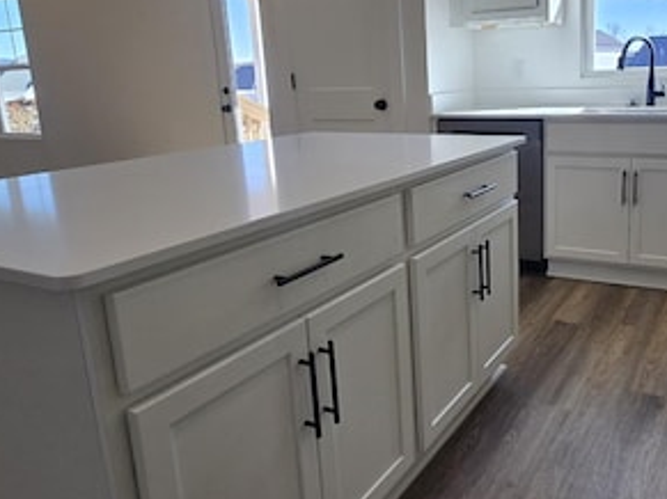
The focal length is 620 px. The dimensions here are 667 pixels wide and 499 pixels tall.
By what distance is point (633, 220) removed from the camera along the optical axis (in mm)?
2807

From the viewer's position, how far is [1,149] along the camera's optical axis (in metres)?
7.13

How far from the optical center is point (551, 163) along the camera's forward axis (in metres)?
2.99

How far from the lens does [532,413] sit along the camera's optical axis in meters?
2.01

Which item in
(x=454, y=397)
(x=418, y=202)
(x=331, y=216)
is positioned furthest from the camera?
(x=454, y=397)

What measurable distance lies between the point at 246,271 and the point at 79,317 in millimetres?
277

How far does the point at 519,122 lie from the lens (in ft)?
10.0

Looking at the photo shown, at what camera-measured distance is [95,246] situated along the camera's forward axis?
38.3 inches

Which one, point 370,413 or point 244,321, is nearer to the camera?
point 244,321

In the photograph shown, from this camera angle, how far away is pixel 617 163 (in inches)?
110

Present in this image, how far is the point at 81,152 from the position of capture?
20.5 ft

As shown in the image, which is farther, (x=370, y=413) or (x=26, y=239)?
(x=370, y=413)

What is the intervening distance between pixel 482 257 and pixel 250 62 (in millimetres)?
3506

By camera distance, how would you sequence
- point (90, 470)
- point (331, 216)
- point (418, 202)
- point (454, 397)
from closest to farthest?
point (90, 470) < point (331, 216) < point (418, 202) < point (454, 397)

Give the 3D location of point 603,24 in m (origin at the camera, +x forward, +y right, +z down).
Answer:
(3.28, 1.58, -1.32)

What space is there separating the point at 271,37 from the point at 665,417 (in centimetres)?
310

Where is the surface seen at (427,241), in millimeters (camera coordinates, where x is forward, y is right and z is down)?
(1583, 255, -23)

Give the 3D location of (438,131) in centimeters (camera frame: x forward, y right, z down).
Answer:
(335, 61, -66)

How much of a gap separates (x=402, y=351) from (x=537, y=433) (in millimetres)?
684

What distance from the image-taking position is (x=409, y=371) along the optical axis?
1580mm

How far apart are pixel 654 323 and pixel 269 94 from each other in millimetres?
2668

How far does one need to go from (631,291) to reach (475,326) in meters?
1.47

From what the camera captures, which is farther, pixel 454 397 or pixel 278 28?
pixel 278 28
